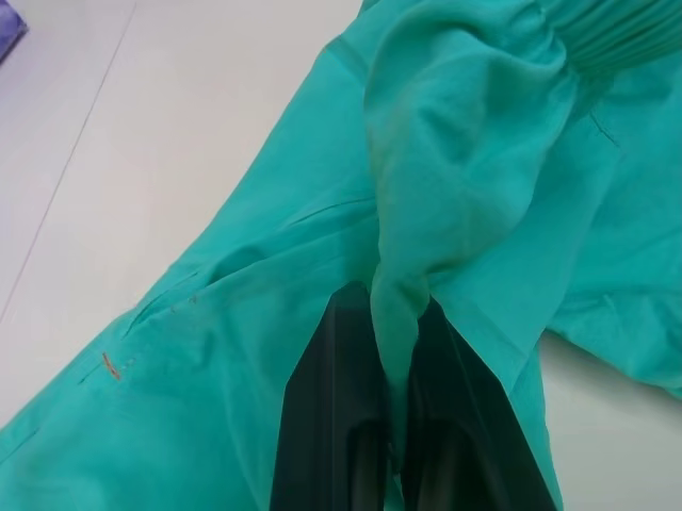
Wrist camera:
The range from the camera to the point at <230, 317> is 11cm.
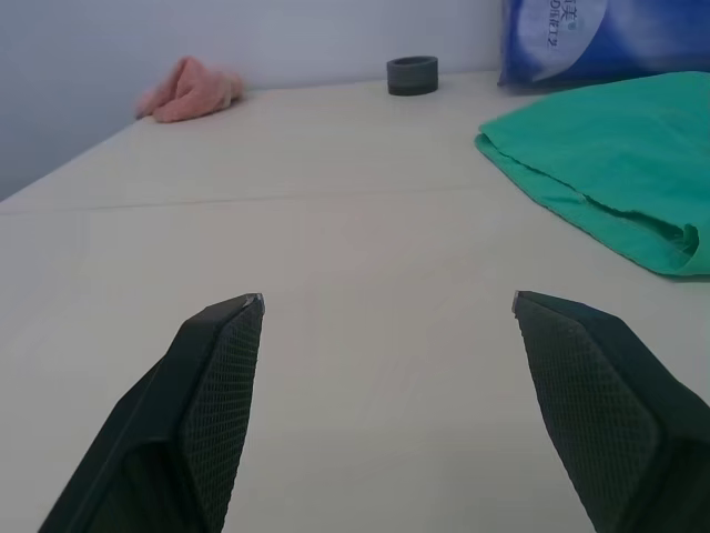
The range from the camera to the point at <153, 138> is 52cm.
